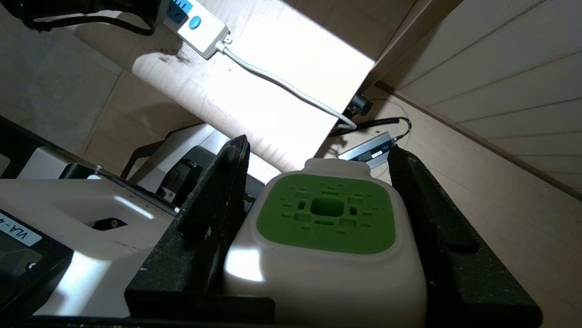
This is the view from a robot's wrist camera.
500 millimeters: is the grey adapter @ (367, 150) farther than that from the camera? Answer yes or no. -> Yes.
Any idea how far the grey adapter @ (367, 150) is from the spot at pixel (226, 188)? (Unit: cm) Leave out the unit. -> 108
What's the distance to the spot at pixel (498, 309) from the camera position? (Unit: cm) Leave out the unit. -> 6
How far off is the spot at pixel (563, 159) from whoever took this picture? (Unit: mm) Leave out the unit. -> 891
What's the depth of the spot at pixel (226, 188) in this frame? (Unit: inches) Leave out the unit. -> 4
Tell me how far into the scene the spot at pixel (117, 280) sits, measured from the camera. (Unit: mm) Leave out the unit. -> 266
